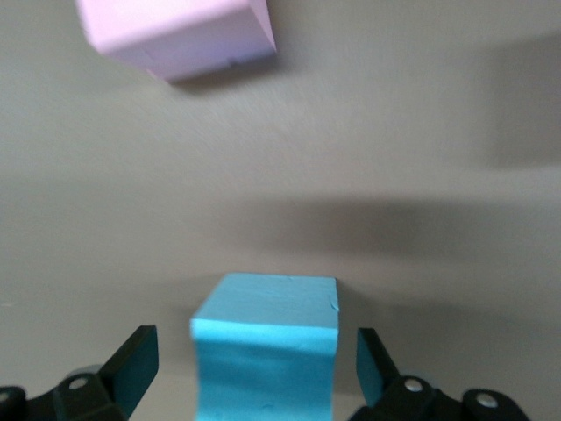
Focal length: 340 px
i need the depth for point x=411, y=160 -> The image puts point x=411, y=160 at a depth of 18.8 cm.
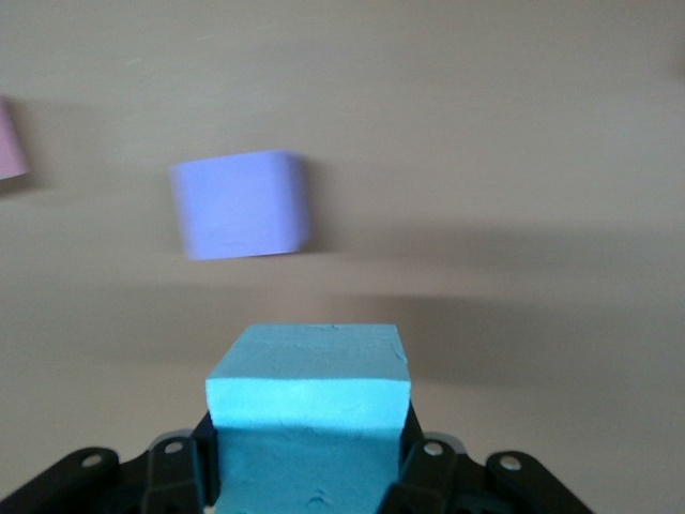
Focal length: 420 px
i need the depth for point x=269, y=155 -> The image puts point x=269, y=155 at a depth of 23.8 cm.
